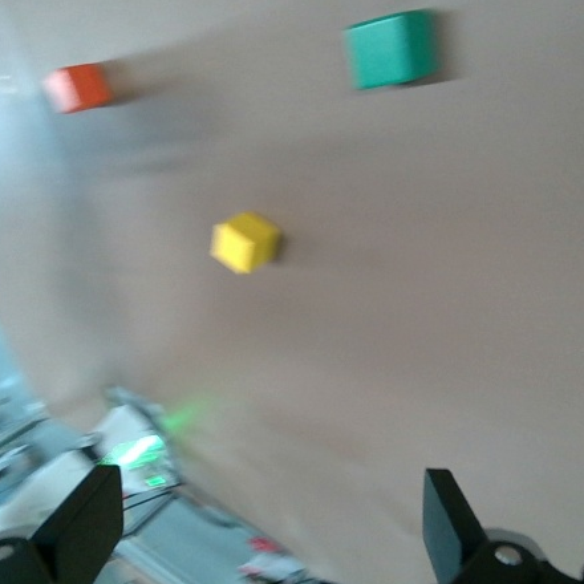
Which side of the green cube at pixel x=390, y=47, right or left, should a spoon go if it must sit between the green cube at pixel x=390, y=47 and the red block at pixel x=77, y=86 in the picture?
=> left
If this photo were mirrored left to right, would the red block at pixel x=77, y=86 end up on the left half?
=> no
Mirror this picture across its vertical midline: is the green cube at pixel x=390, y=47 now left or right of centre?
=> left
